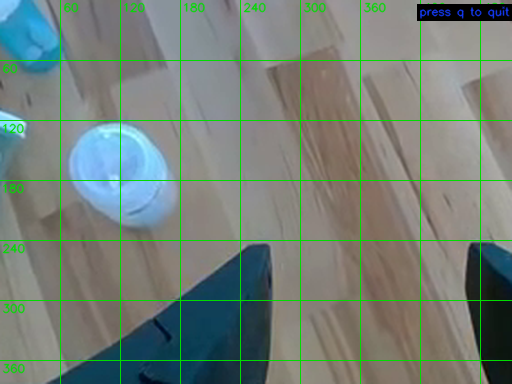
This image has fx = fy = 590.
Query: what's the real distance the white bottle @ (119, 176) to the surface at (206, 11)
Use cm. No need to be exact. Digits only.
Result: 12
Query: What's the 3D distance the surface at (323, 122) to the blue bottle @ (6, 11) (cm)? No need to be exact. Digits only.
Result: 14
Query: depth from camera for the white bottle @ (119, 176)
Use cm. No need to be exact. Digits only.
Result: 22
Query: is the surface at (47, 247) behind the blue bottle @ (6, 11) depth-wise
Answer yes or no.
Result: Yes
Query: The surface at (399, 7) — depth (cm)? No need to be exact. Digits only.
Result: 30
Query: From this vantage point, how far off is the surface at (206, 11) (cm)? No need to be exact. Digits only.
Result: 30
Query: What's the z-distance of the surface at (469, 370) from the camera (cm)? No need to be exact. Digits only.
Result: 27
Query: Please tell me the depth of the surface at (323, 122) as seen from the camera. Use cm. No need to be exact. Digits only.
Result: 29
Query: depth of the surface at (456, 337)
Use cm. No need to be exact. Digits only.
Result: 27
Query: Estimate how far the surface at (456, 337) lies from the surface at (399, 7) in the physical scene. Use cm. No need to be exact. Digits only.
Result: 17
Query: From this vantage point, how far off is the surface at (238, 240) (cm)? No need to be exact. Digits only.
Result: 28
